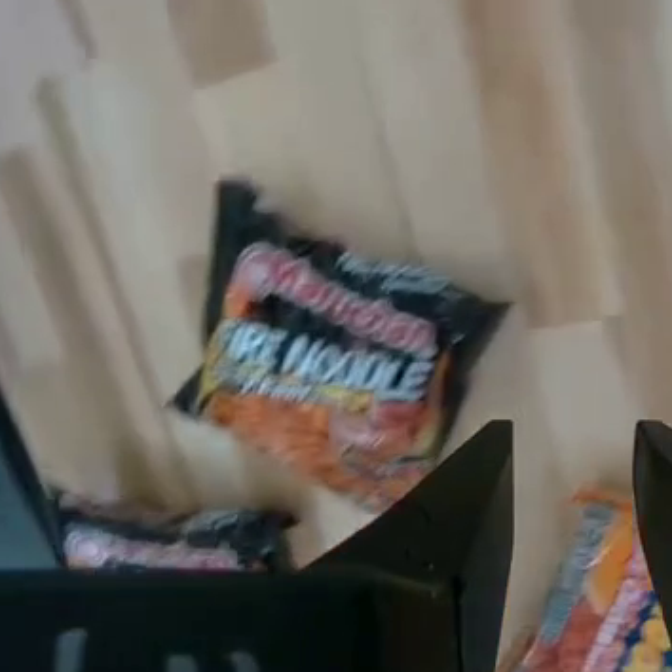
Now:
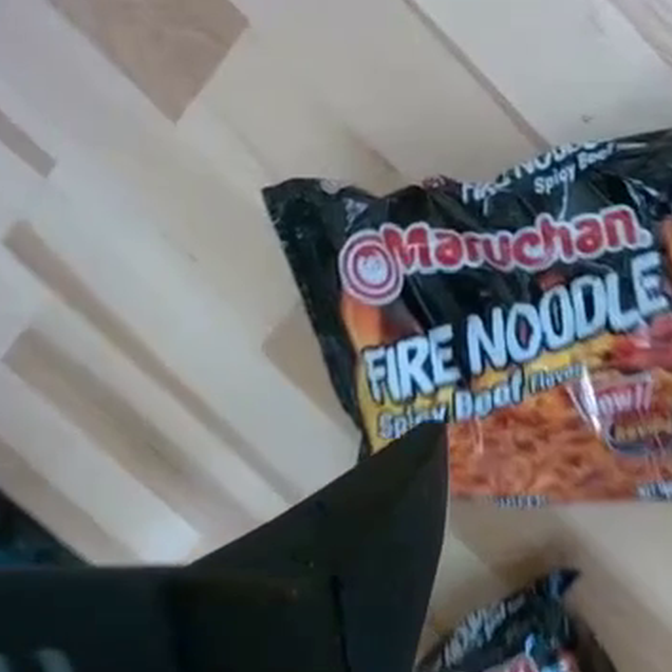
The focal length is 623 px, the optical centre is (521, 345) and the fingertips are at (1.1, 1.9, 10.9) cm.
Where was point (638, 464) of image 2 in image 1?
[350, 478]
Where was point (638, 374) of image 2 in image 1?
[376, 429]
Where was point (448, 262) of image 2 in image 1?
[304, 296]
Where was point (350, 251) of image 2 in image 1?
[251, 252]
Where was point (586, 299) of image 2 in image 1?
[372, 367]
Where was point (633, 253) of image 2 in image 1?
[417, 357]
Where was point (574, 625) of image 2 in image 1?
[278, 551]
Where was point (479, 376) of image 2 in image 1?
[285, 374]
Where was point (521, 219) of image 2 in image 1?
[365, 296]
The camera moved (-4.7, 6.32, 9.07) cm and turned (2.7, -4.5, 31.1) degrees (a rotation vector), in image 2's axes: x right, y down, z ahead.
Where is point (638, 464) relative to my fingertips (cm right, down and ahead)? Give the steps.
Match in image 1: (350, 478)
Lens distortion: small
With the camera's turn undone = (350, 478) rotated by (-2.7, 4.5, -31.1) degrees = (498, 562)
Disparity in x = 498 - 638 = -140 px
Pixels from centre = 498 - 521 = -23 px
Depth = (focal length * move right - pixels from centre * move ahead) / disparity = (623 * (-4.7) - (-23) * 9.07) / (-140) = (-2928.1 - (-208.61)) / (-140) = -2719.49 / (-140) = 19.4 cm
Right of the camera = (x - centre x) * depth / focal length = (638 - 521) * 19.4 / 623 = 3.6 cm
Down from the camera = (y - centre y) * depth / focal length = (464 - 345) * 19.4 / 623 = 3.7 cm
From the fingertips = (right, down, depth) - fingertips = (3.6, 3.7, 19.4) - (1.1, 1.9, 10.9) = (2.5, 1.8, 8.5) cm
Would the fingertips close on that exact spot? no
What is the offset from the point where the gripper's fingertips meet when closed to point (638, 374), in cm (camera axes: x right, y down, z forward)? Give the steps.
Match in image 1: (376, 429)
Lens distortion: small
With the camera's turn undone = (376, 429) rotated by (-2.7, 4.5, -31.1) degrees = (495, 507)
Disparity in x = 495 - 638 = -143 px
Pixels from centre = 495 - 521 = -26 px
Depth = (focal length * move right - pixels from centre * move ahead) / disparity = (623 * (-4.7) - (-26) * 9.07) / (-143) = (-2928.1 - (-235.82)) / (-143) = -2692.28 / (-143) = 18.8 cm
Right of the camera = (x - centre x) * depth / focal length = (638 - 521) * 18.8 / 623 = 3.5 cm
Down from the camera = (y - centre y) * depth / focal length = (374 - 345) * 18.8 / 623 = 0.9 cm
From the fingertips = (right, down, depth) - fingertips = (3.5, 0.9, 18.8) - (1.1, 1.9, 10.9) = (2.4, -1.0, 7.9) cm
Would the fingertips close on that exact spot? no
